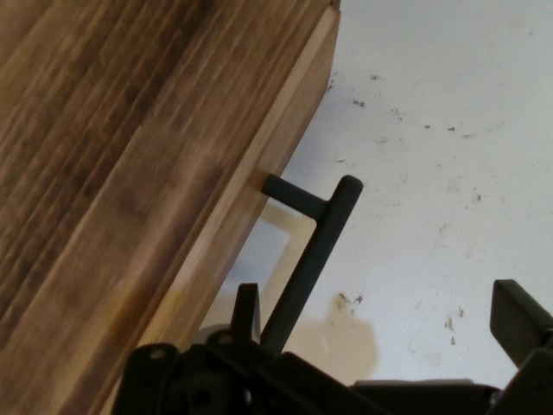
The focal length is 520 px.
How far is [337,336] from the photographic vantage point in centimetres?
36.7

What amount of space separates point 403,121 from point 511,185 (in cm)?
9.2

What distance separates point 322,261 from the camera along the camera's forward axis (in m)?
0.307

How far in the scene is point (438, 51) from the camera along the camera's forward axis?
16.38 inches

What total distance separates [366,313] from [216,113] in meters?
0.190

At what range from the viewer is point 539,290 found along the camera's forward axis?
1.213ft

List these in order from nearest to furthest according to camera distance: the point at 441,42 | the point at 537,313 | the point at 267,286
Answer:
the point at 537,313 → the point at 267,286 → the point at 441,42

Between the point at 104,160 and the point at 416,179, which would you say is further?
the point at 416,179

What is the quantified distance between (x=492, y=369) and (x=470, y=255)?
78mm

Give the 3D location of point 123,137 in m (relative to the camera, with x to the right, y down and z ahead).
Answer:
(-0.074, -0.034, 0.255)

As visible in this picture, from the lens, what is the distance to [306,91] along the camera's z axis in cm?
31.1

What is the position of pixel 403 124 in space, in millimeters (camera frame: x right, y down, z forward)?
(98, -64, 403)

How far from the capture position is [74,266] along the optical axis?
0.241m

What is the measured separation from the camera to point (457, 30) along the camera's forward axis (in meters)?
0.420

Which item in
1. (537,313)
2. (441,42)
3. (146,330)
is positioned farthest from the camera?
(441,42)

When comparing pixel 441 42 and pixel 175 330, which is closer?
pixel 175 330

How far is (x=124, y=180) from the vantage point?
0.250 meters

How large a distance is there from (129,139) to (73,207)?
0.041 meters

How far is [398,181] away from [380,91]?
0.074m

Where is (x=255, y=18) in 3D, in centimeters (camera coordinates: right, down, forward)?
(-1.1, -9.7, 27.1)

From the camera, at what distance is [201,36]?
0.268 m

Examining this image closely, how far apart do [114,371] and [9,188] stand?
3.94 inches

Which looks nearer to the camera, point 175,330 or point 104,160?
point 104,160
